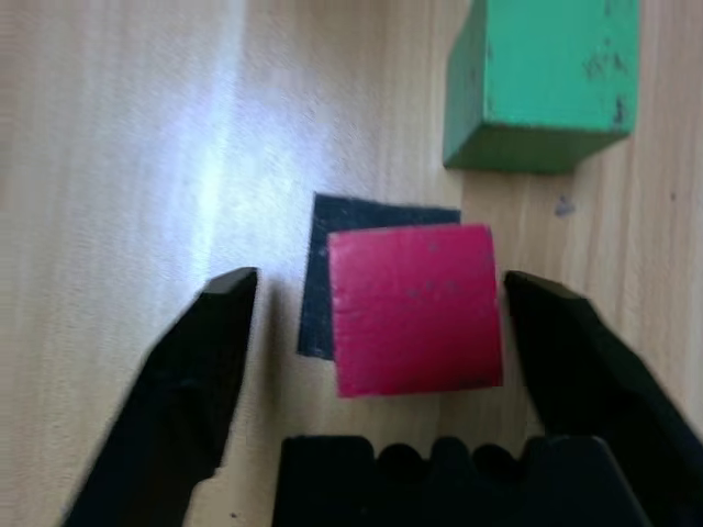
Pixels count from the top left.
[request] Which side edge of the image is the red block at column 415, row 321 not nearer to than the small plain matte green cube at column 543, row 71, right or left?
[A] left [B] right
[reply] B
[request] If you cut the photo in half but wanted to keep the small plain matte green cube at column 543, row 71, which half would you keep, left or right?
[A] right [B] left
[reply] A
